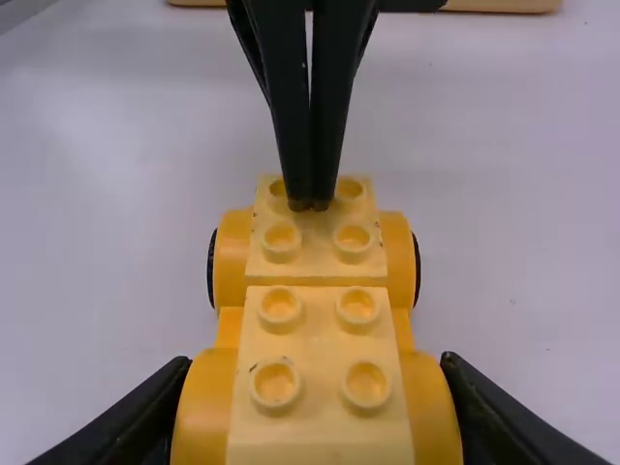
The camera is separated from point (294, 252) by 86 millimetres.
Of point (155, 167) and point (36, 341), nearest the camera position is point (36, 341).
Seen from the camera, of point (164, 77) and point (338, 332) the further one is point (164, 77).
Out of point (22, 377) and point (51, 292), closest to the camera is point (22, 377).
The segment joining point (51, 292) and point (338, 332) has a length of 112 millimetres.
